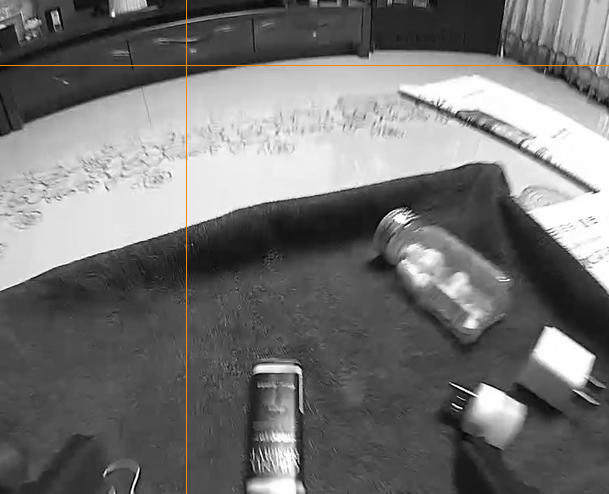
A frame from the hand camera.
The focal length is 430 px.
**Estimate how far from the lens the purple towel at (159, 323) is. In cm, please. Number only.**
21.4

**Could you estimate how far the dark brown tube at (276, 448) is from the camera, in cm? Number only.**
15.6

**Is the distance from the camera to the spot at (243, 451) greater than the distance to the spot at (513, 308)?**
no

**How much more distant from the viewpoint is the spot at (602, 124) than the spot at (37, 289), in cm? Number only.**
157.8

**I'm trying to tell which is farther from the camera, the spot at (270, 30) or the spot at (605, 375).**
spot at (270, 30)

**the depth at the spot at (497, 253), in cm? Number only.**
25.8

